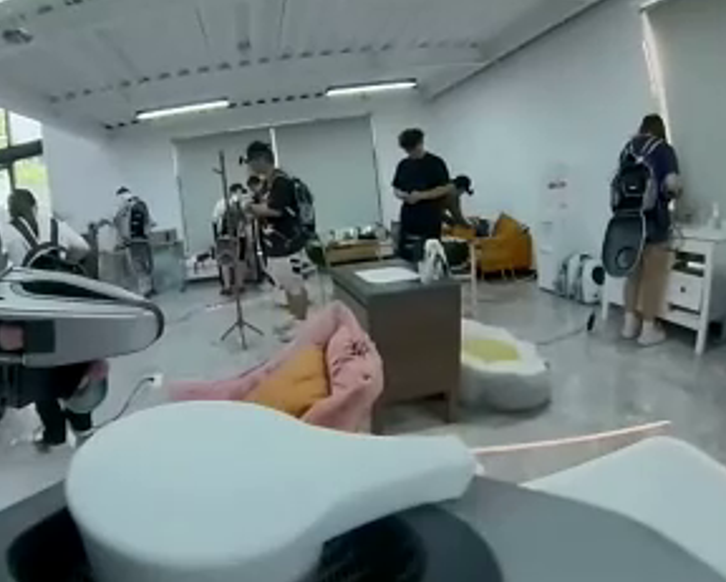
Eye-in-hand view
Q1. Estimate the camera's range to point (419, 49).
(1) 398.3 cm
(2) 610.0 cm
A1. 1

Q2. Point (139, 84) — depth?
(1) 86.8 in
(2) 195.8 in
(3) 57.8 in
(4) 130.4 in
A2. 4

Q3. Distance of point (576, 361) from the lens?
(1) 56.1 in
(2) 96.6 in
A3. 2

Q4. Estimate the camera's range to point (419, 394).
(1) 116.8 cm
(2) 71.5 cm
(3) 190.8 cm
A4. 3

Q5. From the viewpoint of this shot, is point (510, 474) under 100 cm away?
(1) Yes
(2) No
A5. 2

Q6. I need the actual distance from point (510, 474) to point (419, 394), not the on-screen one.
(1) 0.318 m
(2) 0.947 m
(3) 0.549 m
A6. 3

